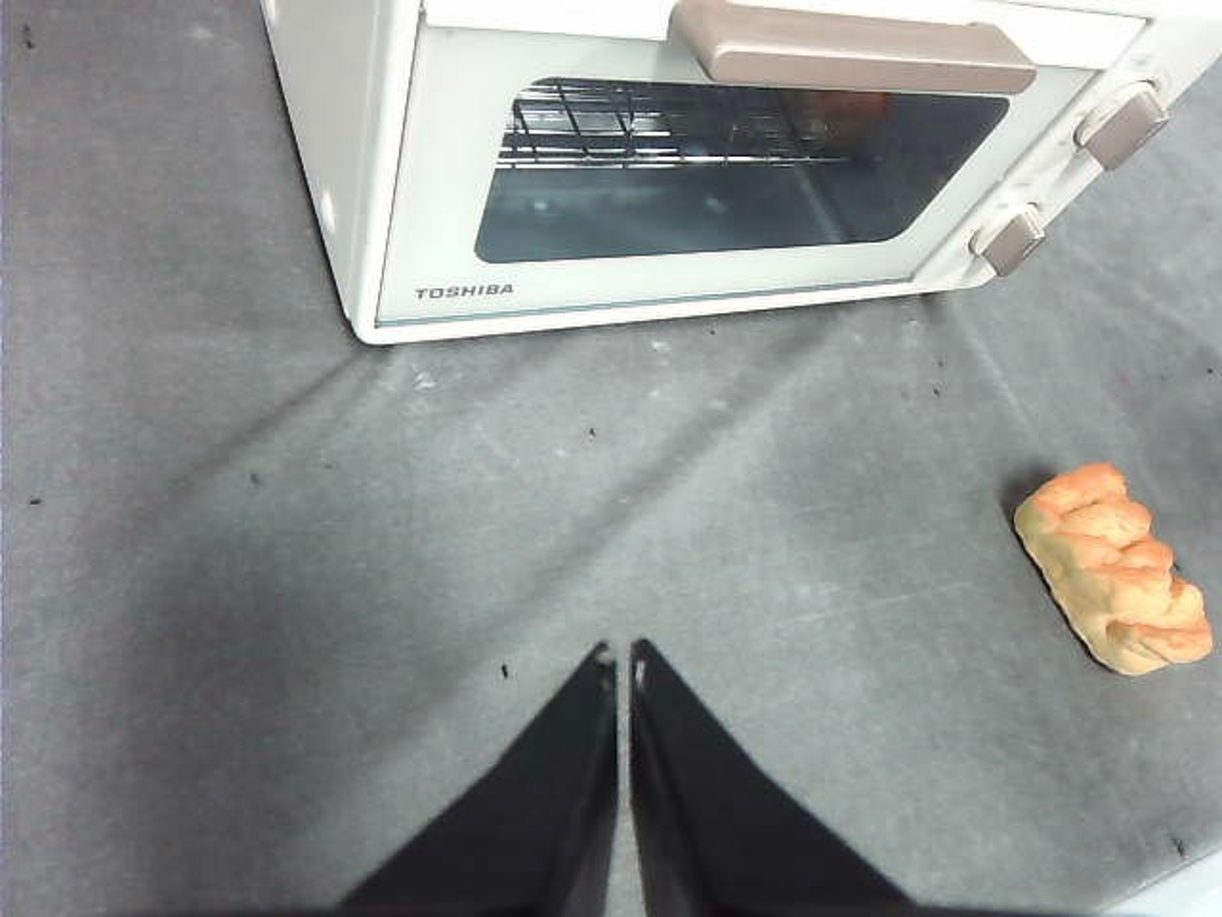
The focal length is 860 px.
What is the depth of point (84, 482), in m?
0.318
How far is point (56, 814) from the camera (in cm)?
26.6
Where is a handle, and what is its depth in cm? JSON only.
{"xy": [770, 46], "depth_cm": 25.3}
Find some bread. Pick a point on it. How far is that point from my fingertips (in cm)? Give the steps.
Where the fingertips would meet: pixel (624, 634), depth ≈ 13.3 cm
Bread: pixel (1138, 616), depth ≈ 41.3 cm
Forward = object depth − fingertip depth = 41.3 − 13.3 = 28.0 cm
Right of the fingertips ≈ 24.3 cm
Down from the fingertips ≈ 4.7 cm
Total distance = √(forward² + right² + down²) = √(28.0² + 24.3² + 4.7²) = 37.4 cm
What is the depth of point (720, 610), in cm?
37.9
